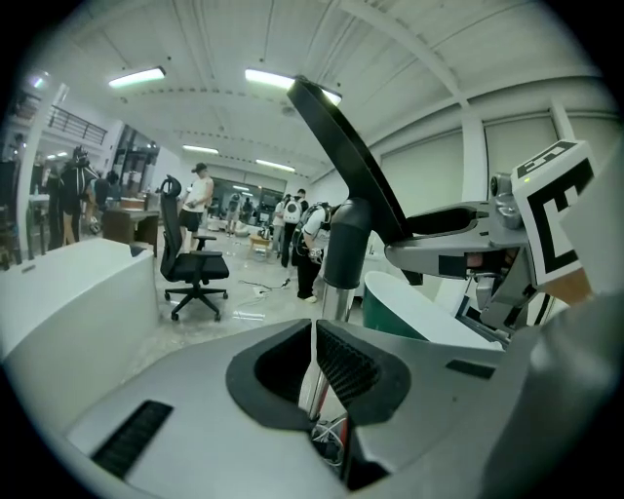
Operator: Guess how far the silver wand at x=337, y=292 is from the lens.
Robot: 133 millimeters
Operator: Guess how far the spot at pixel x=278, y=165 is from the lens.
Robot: 4203 millimeters
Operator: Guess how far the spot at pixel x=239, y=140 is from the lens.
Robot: 3396 millimeters
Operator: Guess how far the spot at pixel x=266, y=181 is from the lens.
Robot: 4894 millimeters
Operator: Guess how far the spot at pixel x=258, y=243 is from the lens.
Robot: 3178 millimeters
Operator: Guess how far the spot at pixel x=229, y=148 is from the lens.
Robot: 3809 millimeters
